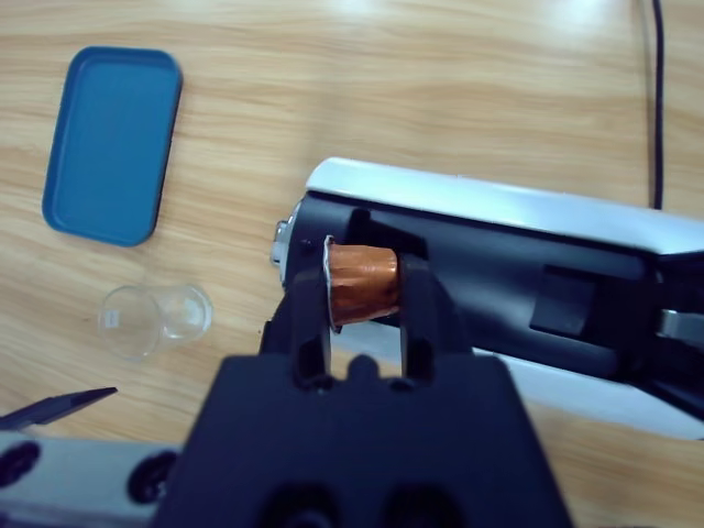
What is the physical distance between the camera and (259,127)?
1.230 ft

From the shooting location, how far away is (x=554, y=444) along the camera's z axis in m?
0.33

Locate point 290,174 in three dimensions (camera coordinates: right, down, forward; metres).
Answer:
(-0.080, -0.119, 0.369)

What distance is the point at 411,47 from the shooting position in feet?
1.13

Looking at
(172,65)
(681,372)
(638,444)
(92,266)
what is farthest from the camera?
(92,266)

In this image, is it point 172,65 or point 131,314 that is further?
point 172,65

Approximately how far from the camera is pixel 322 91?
1.186 ft

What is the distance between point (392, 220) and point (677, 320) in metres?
0.11

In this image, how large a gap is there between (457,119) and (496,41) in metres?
0.09

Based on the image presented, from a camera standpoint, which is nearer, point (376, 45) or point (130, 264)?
point (376, 45)

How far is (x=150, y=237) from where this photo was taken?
15.75 inches

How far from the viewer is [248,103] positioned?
0.38 m

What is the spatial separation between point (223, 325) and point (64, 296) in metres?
0.23

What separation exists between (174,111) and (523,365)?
1.482 ft

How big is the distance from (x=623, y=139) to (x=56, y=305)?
2.255 ft

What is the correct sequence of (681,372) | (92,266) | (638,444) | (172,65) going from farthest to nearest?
1. (92,266)
2. (172,65)
3. (638,444)
4. (681,372)

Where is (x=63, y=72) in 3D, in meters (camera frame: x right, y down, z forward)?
(-0.396, -0.276, 0.416)

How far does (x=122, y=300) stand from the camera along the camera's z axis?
0.34 m

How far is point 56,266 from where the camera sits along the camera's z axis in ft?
1.38

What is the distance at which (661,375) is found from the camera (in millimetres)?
118

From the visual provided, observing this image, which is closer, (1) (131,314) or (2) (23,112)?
(1) (131,314)

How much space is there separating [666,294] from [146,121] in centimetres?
50.4

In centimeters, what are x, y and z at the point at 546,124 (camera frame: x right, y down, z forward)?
(18.4, -15.4, 32.5)
